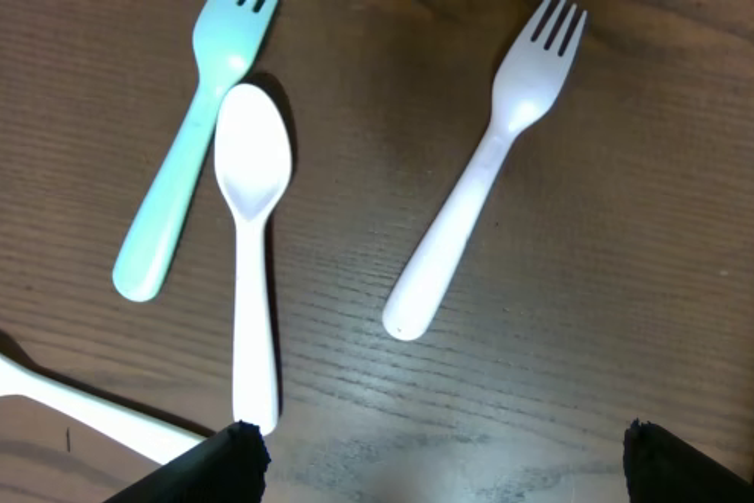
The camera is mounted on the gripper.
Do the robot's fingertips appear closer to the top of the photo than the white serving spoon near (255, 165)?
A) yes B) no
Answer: B
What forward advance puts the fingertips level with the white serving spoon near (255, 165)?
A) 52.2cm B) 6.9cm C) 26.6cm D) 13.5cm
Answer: D
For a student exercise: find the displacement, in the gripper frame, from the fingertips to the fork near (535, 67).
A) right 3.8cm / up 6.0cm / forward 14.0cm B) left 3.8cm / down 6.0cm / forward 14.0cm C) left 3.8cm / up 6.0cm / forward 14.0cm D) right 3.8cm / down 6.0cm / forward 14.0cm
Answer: A
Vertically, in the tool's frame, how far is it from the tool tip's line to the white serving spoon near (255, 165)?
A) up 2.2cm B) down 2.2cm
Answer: A
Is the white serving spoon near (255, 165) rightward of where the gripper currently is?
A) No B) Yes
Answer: A
